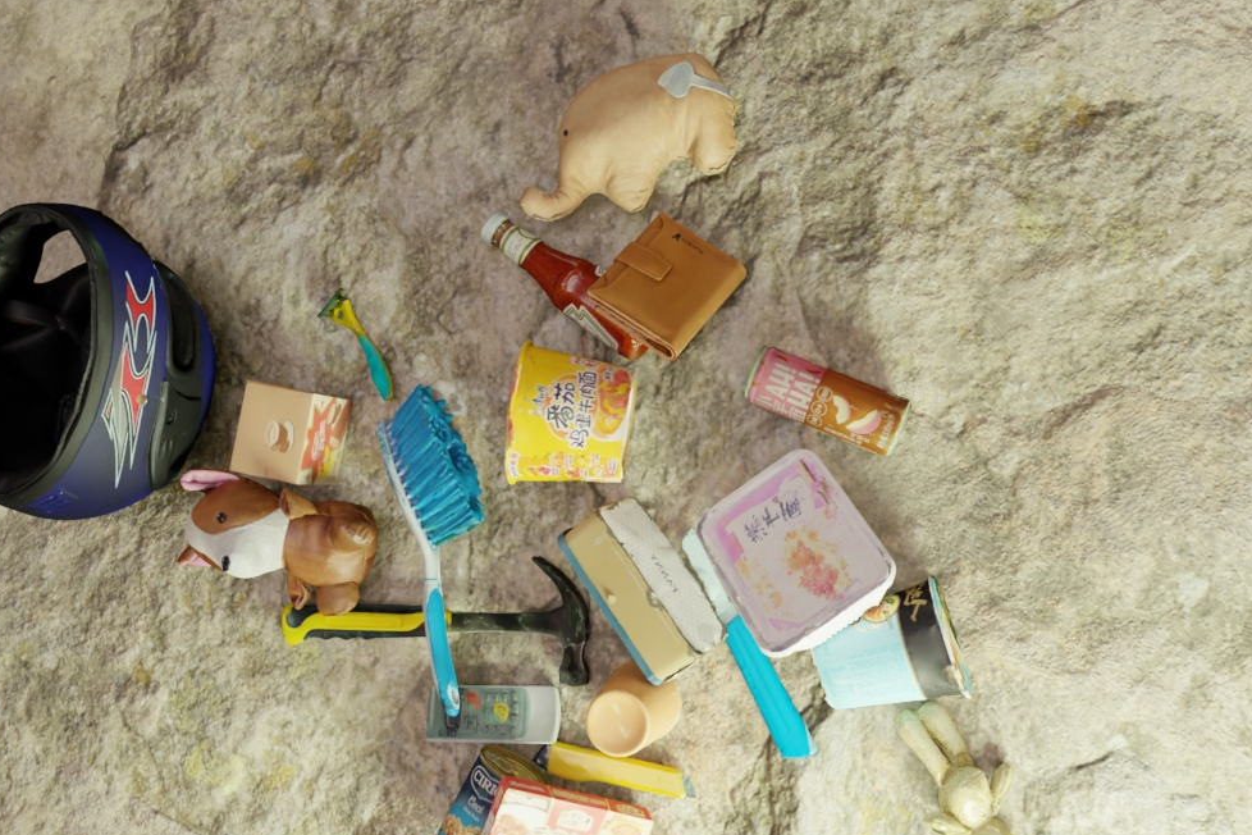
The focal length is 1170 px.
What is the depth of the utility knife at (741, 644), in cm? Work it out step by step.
Opposite edges: (688, 531), (802, 757)
Physical size across the line of sight ≈ 24.1 cm
Size in pixels = √((802 - 688)² + (757 - 531)²) = 253 px
Depth = focal length × physical size / size in pixels = 1170 × 24.1 / 253 = 111.5 cm
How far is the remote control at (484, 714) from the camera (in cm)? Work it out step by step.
Opposite edges: (427, 713), (560, 715)
Physical size across the line of sight ≈ 13.1 cm
Size in pixels = √((560 - 427)² + (715 - 713)²) = 133 px
Depth = focal length × physical size / size in pixels = 1170 × 13.1 / 133 = 115.2 cm
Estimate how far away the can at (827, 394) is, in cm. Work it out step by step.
Opposite edges: (751, 371), (900, 429)
Physical size across the line of sight ≈ 14.9 cm
Size in pixels = √((900 - 751)² + (429 - 371)²) = 160 px
Depth = focal length × physical size / size in pixels = 1170 × 14.9 / 160 = 109.0 cm
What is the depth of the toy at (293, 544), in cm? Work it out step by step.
Opposite edges: (186, 521), (371, 568)
Physical size across the line of sight ≈ 18.9 cm
Size in pixels = √((371 - 186)² + (568 - 521)²) = 191 px
Depth = focal length × physical size / size in pixels = 1170 × 18.9 / 191 = 115.8 cm
